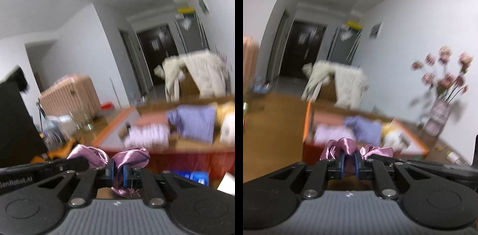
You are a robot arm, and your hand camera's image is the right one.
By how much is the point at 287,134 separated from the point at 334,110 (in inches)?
6.98

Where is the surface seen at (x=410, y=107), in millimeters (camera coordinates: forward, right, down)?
(1172, 458, -91)

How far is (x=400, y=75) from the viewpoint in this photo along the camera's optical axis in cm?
136.9

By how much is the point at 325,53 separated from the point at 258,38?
8.886 ft

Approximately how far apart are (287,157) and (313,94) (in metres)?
0.91

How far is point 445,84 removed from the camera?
2.132ft

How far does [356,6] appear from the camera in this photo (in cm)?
263.9

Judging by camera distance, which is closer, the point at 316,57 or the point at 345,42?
the point at 345,42

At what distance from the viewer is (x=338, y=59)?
9.445 feet

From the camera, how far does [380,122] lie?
51.2cm

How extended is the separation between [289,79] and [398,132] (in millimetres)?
4615

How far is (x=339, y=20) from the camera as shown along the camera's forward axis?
3.75m

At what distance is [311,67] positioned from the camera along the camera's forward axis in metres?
1.07

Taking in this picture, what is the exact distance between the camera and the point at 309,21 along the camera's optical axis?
346.5 centimetres

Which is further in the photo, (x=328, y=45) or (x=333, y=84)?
(x=328, y=45)

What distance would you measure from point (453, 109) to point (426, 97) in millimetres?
290

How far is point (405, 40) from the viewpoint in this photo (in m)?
1.31

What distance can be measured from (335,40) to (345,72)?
2.04m

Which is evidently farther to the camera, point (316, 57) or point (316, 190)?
point (316, 57)

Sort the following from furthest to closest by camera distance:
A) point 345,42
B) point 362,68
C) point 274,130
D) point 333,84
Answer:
point 345,42, point 362,68, point 333,84, point 274,130

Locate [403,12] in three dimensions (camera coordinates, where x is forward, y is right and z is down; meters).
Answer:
(1.354, 0.616, -1.413)

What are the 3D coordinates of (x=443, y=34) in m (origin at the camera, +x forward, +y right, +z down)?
(0.833, 0.726, -0.710)

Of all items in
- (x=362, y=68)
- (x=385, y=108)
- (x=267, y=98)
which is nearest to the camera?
(x=267, y=98)
